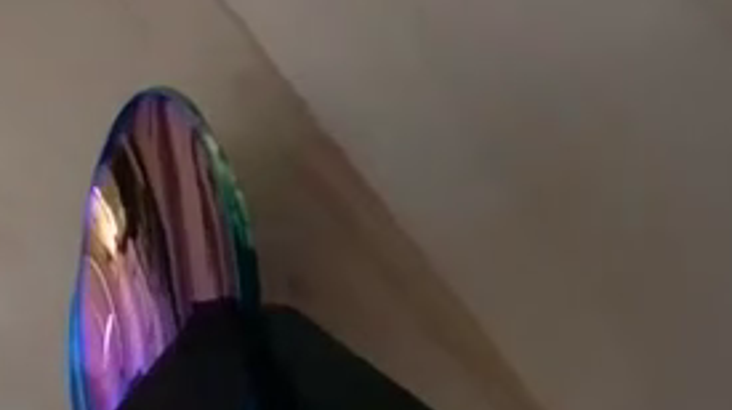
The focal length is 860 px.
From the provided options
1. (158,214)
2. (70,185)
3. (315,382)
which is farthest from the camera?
(70,185)

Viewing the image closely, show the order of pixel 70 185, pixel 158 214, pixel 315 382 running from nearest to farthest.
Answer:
1. pixel 315 382
2. pixel 158 214
3. pixel 70 185

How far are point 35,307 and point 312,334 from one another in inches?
2.60

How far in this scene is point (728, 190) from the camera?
118 mm

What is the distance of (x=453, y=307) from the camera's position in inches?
4.95

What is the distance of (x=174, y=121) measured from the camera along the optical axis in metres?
0.110

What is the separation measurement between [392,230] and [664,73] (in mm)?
40

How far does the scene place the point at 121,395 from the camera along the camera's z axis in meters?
0.113

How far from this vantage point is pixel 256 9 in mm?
129

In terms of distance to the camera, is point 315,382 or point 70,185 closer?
point 315,382

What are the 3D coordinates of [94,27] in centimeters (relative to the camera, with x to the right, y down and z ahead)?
(-4.4, -2.9, 13.5)

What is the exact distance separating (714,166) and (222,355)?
6.8 cm

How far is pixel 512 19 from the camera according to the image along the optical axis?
122 millimetres

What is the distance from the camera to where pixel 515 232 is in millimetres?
124

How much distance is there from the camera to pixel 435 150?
4.93 inches

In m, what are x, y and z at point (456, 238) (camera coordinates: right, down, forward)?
(0.012, 0.005, 0.125)

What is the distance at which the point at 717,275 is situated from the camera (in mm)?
119

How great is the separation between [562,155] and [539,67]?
12 mm

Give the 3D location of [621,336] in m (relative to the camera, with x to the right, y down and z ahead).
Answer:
(0.032, 0.017, 0.122)

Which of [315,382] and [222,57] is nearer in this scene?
[315,382]

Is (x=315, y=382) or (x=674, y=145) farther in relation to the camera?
(x=674, y=145)
